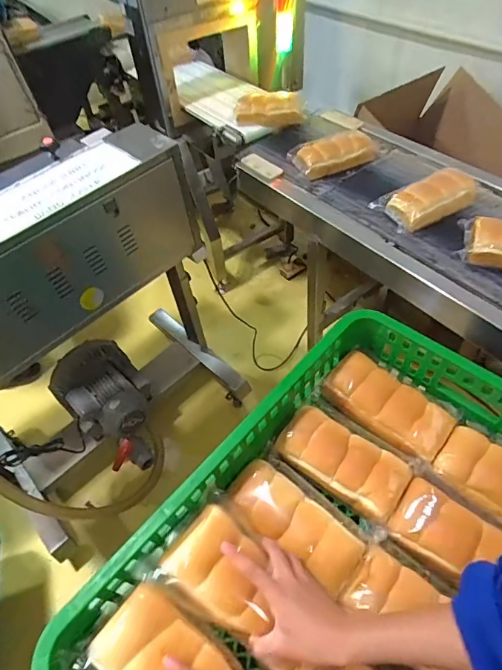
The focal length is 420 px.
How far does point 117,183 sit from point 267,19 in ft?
3.675

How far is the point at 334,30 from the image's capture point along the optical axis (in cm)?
212.0

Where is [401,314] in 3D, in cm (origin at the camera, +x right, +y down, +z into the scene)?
(55.1, -7.5, 152.3)

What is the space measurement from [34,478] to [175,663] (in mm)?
1046

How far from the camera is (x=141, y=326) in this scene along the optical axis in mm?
1714

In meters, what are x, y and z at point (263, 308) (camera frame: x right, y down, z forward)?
(0.057, -0.115, 1.815)

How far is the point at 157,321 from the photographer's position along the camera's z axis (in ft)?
5.509

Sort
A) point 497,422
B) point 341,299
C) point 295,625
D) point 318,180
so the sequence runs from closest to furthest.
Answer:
point 295,625
point 497,422
point 318,180
point 341,299

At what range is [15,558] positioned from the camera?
3.972 ft

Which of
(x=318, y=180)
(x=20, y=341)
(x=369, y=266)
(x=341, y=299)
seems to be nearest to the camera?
(x=369, y=266)

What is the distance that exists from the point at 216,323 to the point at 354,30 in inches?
63.31

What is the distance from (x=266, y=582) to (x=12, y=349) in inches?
42.16

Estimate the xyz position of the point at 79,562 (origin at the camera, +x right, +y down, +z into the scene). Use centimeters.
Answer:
(-51.2, 67.8, 123.7)

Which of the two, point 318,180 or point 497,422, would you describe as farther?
point 318,180

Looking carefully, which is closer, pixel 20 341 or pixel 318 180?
pixel 318 180

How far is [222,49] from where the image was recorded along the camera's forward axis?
61.84 inches

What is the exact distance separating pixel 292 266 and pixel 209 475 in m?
1.392

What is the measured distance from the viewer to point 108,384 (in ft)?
4.086

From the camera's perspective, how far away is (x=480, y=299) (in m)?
0.807

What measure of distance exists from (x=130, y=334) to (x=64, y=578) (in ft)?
2.893

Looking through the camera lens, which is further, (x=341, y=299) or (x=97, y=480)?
(x=341, y=299)

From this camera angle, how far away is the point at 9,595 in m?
1.162

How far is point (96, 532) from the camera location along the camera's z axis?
1221 mm
